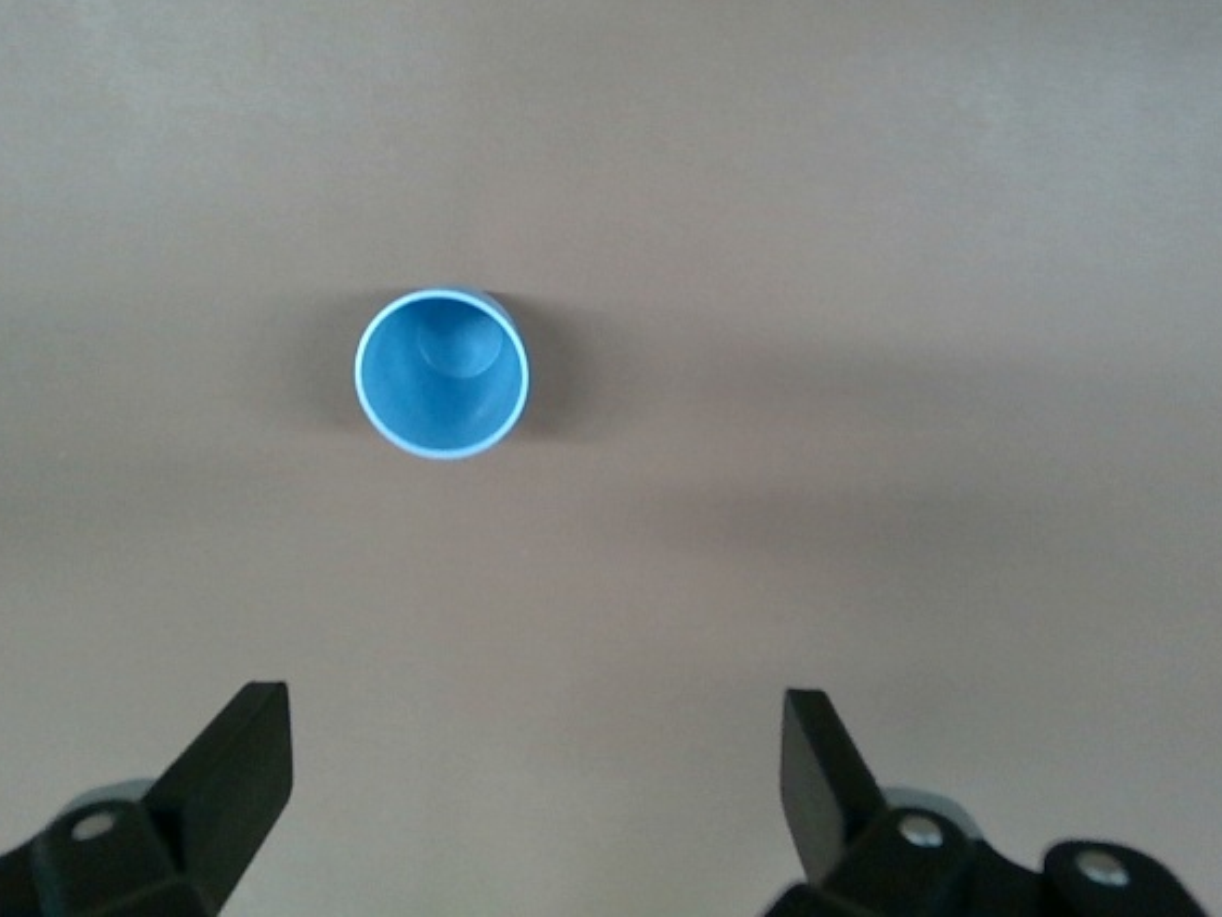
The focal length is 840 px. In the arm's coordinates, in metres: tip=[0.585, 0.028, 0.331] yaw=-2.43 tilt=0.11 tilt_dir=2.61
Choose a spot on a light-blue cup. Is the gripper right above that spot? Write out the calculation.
Light-blue cup: at (443, 373)
Where the gripper would land: (553, 376)
Offset right in the image: about -0.063 m
Offset up in the image: about 0.003 m
Image right, in the arm's axes = (cos(yaw), sin(yaw)) = (cos(-2.43), sin(-2.43)) = (-0.757, -0.653)
Image up, in the arm's axes = (-sin(yaw), cos(yaw)) = (0.653, -0.757)
Move = offset right * image right + offset up * image up = -0.063 * (-0.757, -0.653) + 0.003 * (0.653, -0.757) = (0.050, 0.039) m
Goal = tip + move = (0.585, 0.028) + (0.050, 0.039) = (0.635, 0.067) m
Distance to move = sqrt(0.050^2 + 0.039^2) = 0.063 m
Lined up (within 0.02 m)? 0.063 >= 0.02, so no
